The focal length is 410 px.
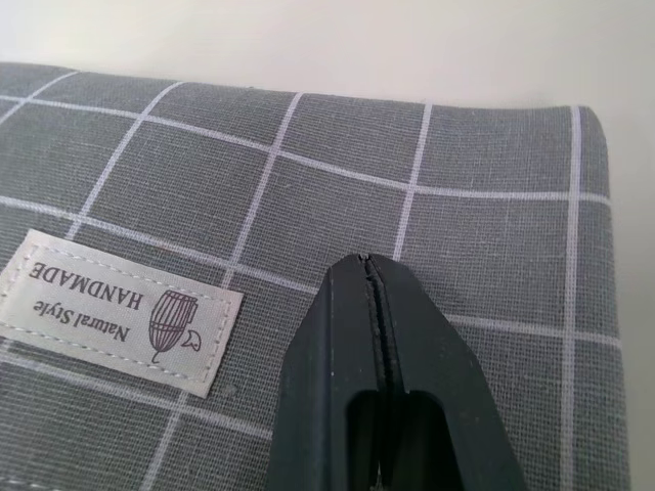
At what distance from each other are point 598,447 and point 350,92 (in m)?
0.121

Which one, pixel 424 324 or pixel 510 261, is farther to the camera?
pixel 510 261

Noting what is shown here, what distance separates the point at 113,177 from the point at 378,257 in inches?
2.89

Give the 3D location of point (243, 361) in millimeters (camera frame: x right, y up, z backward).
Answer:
(-18, -26, -89)

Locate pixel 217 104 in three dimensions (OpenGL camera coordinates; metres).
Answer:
(-0.031, 0.042, -0.120)

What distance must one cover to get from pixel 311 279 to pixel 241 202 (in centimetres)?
2.8

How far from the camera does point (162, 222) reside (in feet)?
0.338

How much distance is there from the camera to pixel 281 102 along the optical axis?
0.398 ft

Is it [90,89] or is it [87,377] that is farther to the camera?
[90,89]

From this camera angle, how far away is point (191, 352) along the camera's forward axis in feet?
0.294

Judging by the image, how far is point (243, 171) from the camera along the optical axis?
110 mm

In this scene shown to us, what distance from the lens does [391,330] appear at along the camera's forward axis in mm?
66

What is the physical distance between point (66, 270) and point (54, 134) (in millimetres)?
45

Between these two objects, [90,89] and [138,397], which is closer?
[138,397]

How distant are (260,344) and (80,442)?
4.0 cm

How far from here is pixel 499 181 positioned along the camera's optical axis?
0.105 meters

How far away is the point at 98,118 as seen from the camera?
0.384 feet

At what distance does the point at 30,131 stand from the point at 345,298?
0.350ft

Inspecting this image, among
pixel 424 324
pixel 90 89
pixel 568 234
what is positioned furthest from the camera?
pixel 90 89

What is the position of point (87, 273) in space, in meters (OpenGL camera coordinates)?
(-0.056, -0.007, -0.096)

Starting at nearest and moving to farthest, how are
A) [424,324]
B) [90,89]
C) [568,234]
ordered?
1. [424,324]
2. [568,234]
3. [90,89]

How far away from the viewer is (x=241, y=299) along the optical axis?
0.096 metres

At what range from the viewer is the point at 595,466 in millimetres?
71
